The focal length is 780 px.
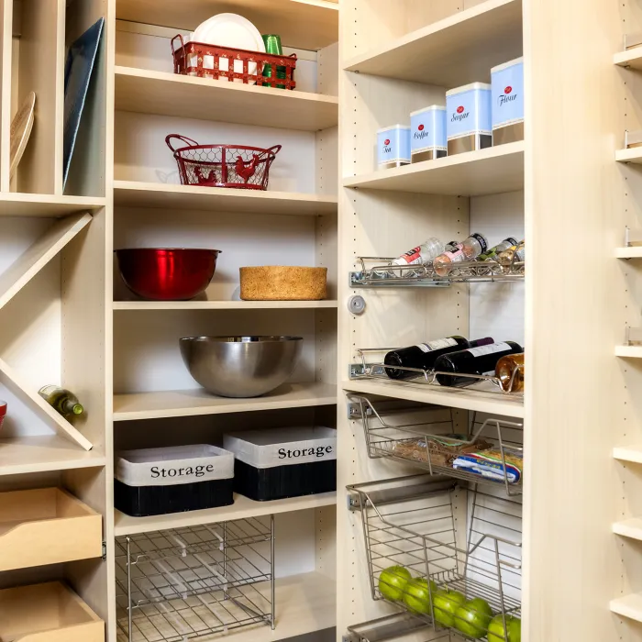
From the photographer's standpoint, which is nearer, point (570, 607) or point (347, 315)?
point (570, 607)

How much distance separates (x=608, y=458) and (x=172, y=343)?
4.05 ft

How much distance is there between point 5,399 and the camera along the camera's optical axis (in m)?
2.03

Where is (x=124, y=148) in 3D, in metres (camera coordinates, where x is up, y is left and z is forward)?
(0.48, 0.55, 2.17)

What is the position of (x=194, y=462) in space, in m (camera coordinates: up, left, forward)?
(-0.35, 0.31, 1.91)

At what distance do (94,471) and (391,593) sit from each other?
77cm

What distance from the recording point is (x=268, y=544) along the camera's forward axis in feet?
7.93

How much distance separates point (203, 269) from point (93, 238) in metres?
0.27

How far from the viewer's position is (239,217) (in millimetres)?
2332

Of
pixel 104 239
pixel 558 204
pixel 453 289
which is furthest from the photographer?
pixel 453 289

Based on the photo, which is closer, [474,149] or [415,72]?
[474,149]

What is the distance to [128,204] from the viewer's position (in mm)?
2150

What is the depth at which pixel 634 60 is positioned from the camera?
5.09ft

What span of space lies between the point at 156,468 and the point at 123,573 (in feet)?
1.73

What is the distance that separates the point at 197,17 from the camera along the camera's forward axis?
2148 millimetres

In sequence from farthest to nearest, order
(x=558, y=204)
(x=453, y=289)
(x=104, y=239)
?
(x=453, y=289) > (x=104, y=239) > (x=558, y=204)

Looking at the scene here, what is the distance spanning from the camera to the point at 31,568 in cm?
211

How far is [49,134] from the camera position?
70.3 inches

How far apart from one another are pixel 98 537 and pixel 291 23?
1.46 meters

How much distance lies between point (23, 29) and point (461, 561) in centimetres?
178

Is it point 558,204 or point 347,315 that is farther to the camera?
point 347,315

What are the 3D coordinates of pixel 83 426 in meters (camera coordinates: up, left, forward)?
(-0.26, 0.60, 1.95)

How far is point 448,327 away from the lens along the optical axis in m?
2.11
